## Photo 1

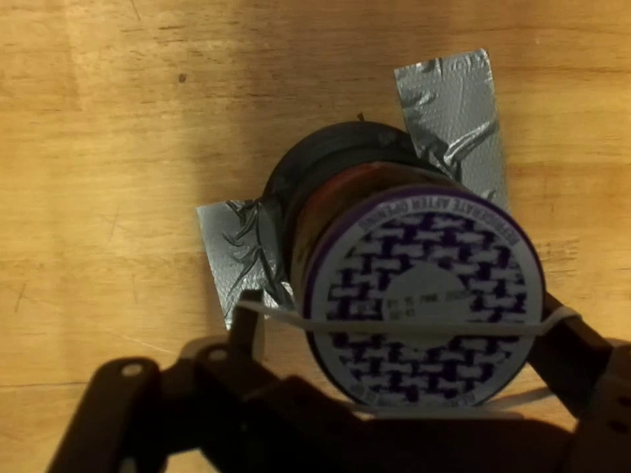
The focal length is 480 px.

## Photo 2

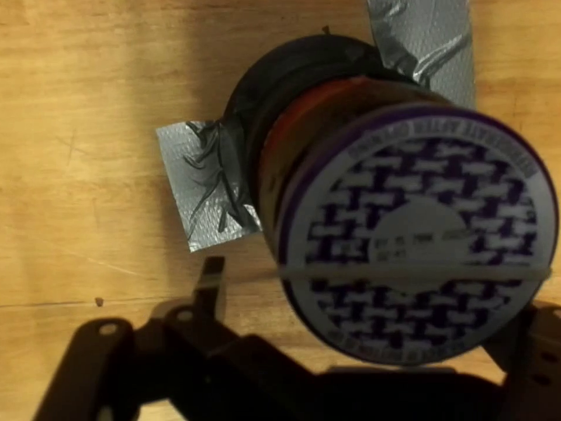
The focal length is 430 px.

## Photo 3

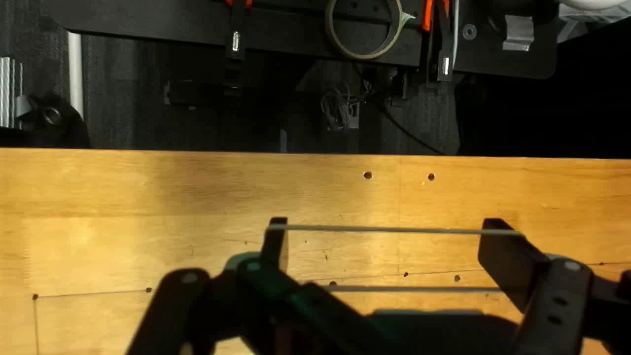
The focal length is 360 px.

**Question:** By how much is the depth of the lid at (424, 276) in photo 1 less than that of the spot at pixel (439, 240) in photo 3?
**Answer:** 12.4 in

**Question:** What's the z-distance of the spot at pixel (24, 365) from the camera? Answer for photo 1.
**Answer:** approximately 10.6 in

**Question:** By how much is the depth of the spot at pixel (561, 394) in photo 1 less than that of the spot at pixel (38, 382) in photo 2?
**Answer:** 5.1 in

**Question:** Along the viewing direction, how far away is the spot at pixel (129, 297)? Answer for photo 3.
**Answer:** approximately 14.6 in

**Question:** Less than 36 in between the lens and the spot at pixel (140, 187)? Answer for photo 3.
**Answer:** yes

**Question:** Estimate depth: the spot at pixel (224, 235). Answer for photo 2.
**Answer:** approximately 9.5 in

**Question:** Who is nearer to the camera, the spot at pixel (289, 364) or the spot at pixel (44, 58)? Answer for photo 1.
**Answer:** the spot at pixel (44, 58)

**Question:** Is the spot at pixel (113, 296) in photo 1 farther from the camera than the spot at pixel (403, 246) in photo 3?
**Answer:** no

